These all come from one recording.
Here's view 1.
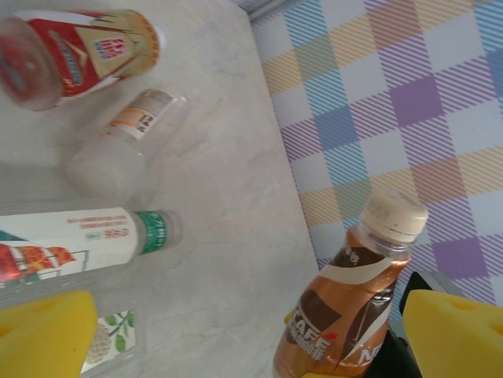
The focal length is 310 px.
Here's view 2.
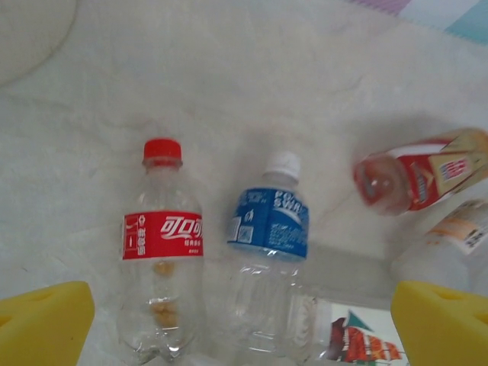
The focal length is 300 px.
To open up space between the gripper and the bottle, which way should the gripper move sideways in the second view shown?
right

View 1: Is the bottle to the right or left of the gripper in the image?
right

